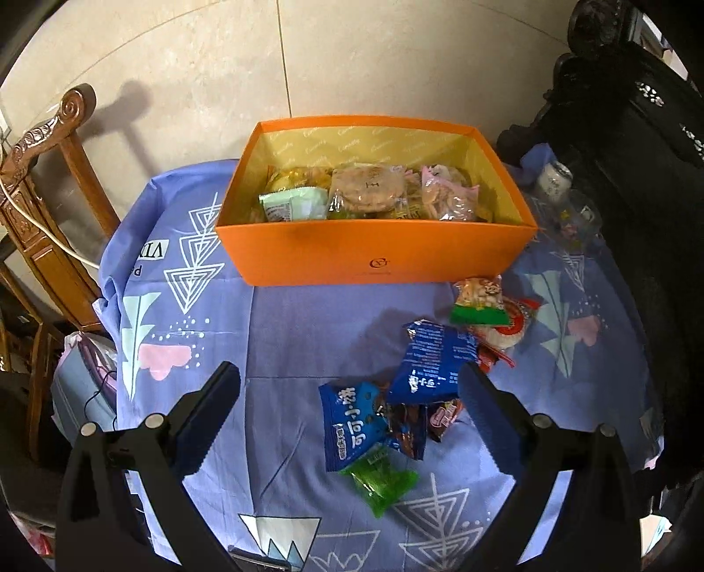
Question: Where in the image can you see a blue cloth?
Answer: x=281, y=440

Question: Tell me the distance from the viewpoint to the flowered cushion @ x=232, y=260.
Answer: This photo doesn't show any flowered cushion.

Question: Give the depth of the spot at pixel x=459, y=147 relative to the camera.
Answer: Estimated at 367 mm.

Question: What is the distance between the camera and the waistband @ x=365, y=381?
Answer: I don't see the waistband anywhere in the frame.

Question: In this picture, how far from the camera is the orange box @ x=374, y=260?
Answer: That's 281 mm.

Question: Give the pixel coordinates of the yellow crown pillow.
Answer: I can't find the yellow crown pillow in this picture.

